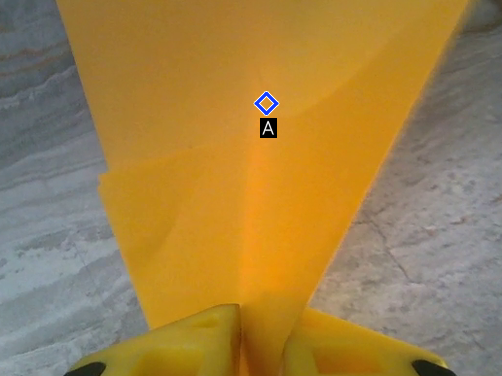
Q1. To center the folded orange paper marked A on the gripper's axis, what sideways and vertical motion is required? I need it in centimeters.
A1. Right: 0.2 cm; up: 4.9 cm.

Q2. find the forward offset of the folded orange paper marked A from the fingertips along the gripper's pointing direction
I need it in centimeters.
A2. About 2.2 cm.

